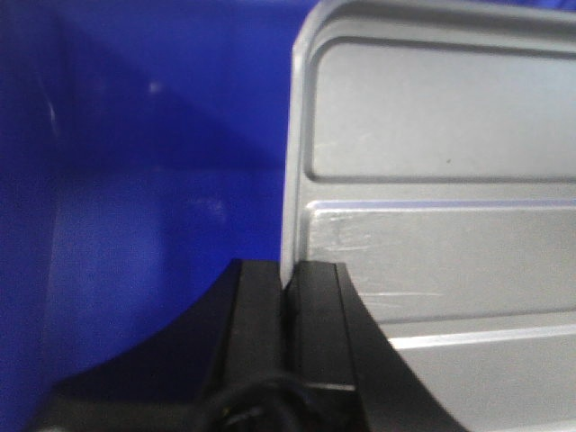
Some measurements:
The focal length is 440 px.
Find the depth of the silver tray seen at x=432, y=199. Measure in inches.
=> about 5.9 inches
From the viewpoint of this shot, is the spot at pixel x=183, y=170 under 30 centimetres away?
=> no
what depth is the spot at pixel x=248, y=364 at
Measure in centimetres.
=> about 8.0 centimetres
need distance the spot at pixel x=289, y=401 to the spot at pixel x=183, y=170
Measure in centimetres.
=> about 30.8 centimetres
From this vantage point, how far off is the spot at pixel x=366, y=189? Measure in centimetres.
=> about 14.1 centimetres
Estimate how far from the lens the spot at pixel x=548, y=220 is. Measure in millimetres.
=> about 168 millimetres
